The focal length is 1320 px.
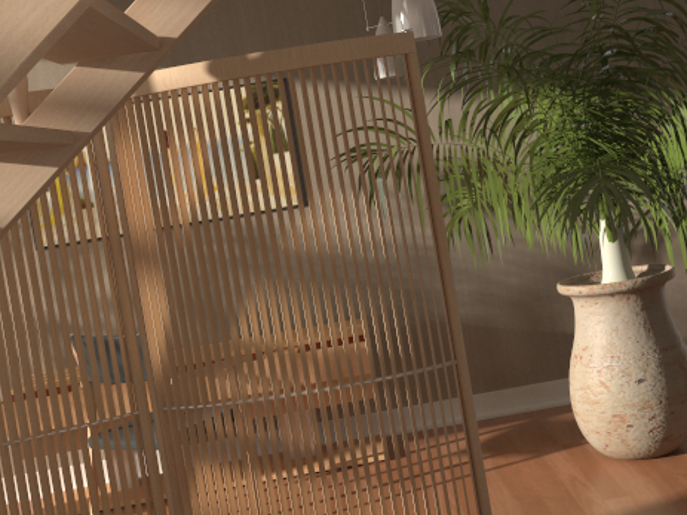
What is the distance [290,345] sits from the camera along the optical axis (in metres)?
3.03

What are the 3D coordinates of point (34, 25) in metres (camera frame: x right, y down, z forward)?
(-0.44, -0.33, 1.88)

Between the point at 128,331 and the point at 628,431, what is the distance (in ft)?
8.48

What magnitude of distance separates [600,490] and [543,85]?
60.7 inches

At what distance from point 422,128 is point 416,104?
57 mm

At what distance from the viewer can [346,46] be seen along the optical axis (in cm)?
298

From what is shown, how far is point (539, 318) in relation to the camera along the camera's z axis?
6.50m

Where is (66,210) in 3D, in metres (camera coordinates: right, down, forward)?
(-0.64, -0.11, 3.09)

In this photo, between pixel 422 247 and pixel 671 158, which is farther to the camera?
pixel 422 247

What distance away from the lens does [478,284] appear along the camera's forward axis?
255 inches

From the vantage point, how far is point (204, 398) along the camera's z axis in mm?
3090

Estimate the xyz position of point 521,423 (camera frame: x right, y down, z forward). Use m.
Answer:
(0.84, 0.78, 6.25)

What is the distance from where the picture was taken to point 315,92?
298cm

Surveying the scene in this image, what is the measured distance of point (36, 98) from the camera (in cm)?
305

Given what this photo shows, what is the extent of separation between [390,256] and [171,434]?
338 cm

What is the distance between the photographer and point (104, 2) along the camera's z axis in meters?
2.14

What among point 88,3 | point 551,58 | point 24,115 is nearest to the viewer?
point 88,3

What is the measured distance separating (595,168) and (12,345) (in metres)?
2.58

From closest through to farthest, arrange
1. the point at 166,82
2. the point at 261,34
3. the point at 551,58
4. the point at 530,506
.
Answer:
1. the point at 166,82
2. the point at 530,506
3. the point at 551,58
4. the point at 261,34

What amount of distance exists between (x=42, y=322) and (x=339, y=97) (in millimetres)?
853

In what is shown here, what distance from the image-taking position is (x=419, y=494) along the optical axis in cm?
532

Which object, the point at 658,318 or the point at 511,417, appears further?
the point at 511,417

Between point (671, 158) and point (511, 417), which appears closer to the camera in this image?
point (671, 158)
